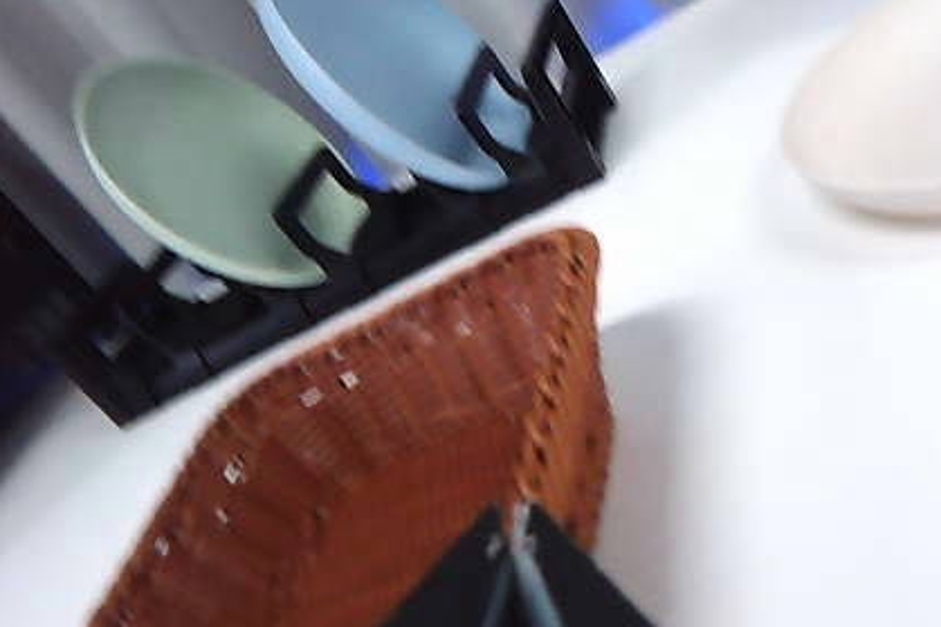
The forward distance from the fingertips along the gripper's pointing direction to the brown wicker basket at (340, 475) is 0.293m.
Relative to my fingers, the brown wicker basket is on my left.
